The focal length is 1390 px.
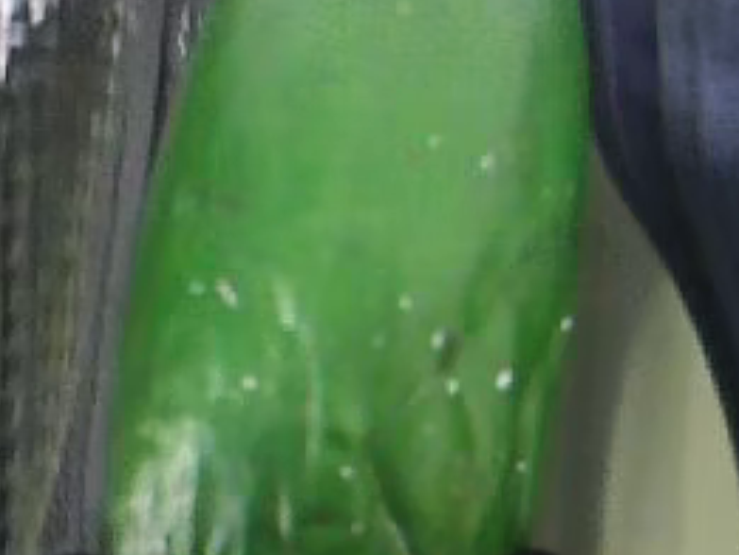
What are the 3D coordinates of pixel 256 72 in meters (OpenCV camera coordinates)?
(-0.008, -0.015, 0.101)

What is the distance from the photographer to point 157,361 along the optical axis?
0.102 metres

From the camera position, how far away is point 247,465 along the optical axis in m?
0.099

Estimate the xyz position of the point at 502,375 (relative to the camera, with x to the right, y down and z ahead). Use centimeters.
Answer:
(1.0, 0.7, 10.3)

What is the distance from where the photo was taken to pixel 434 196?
0.328 feet

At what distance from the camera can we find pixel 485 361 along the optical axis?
0.102 m

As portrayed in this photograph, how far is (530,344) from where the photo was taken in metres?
0.105

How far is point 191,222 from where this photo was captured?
101 millimetres

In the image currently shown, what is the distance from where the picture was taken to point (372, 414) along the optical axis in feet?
0.325

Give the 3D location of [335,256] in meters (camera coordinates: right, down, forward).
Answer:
(-0.002, -0.001, 0.098)

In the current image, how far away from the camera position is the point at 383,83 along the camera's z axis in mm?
100

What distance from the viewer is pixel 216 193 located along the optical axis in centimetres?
10.1
